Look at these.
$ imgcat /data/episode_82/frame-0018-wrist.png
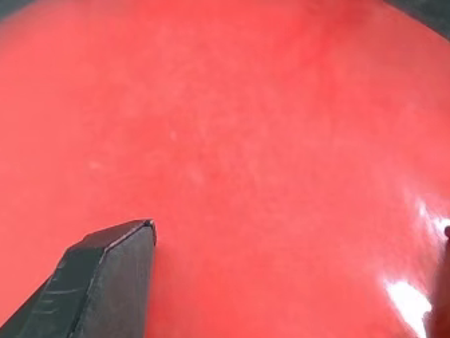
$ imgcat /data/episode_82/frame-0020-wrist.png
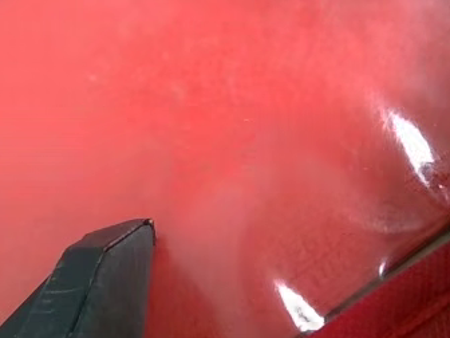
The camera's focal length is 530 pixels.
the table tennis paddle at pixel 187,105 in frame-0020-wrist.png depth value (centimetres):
12.2
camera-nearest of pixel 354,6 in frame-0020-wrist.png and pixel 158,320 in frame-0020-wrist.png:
pixel 158,320 in frame-0020-wrist.png
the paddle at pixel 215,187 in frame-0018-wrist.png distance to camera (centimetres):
12.2
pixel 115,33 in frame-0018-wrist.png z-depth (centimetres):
14.6
